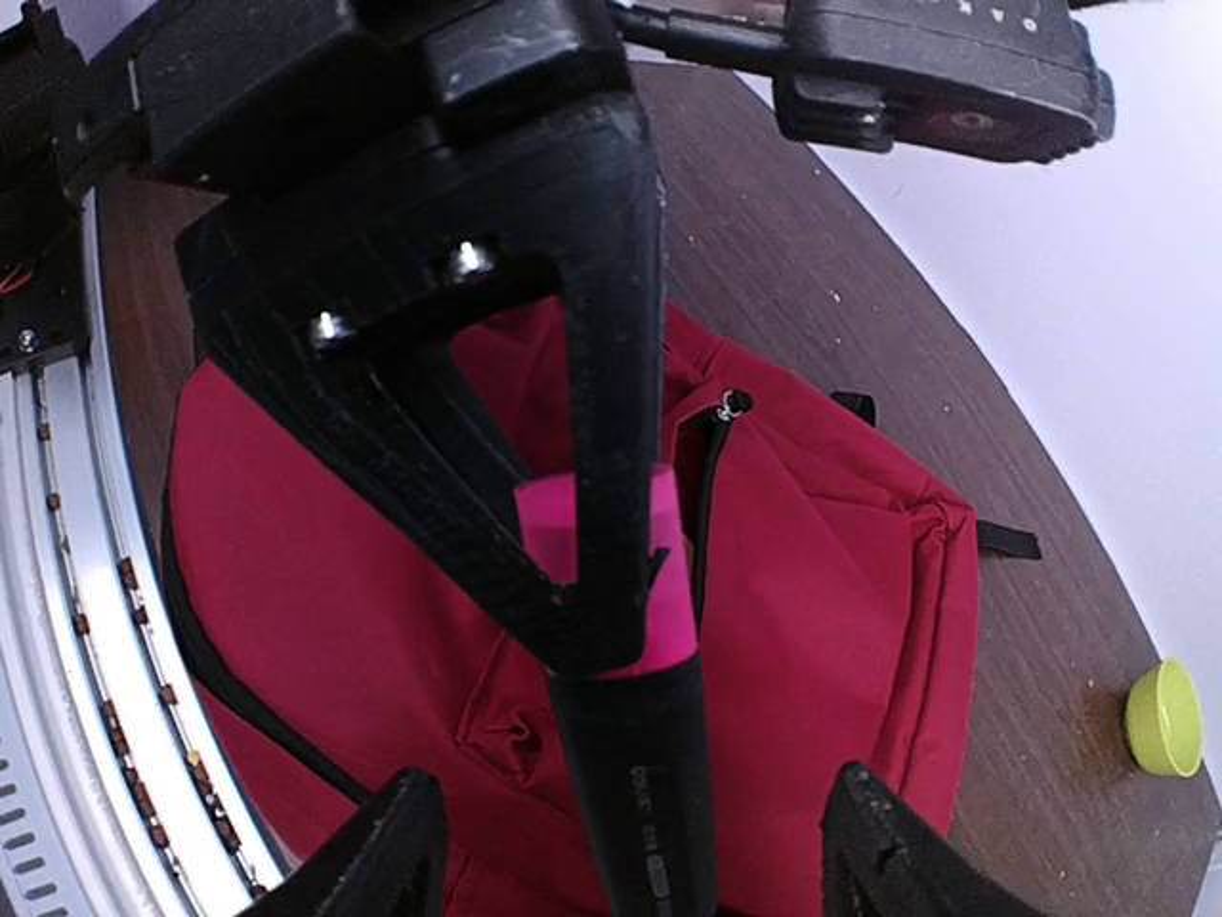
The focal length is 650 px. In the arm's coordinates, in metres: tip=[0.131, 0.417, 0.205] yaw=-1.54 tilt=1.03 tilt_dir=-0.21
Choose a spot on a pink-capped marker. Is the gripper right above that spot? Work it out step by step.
Pink-capped marker: pixel (548, 497)
Where the gripper would land: (595, 804)
Offset right in the picture ≈ -0.019 m
Offset up in the picture ≈ 0.043 m
Picture right, in the arm's axes = (cos(yaw), sin(yaw)) = (cos(-1.54), sin(-1.54)) = (0.031, -1.000)
Picture up, in the arm's axes = (-sin(yaw), cos(yaw)) = (1.000, 0.031)
Move = offset right * picture right + offset up * picture up = -0.019 * (0.031, -1.000) + 0.043 * (1.000, 0.031) = (0.042, 0.020) m
New position = tip + move = (0.131, 0.417) + (0.042, 0.020) = (0.173, 0.437) m
Length of the move = sqrt(0.042^2 + 0.020^2) = 0.047 m
Lined up (within 0.02 m)? 0.047 >= 0.02, so no
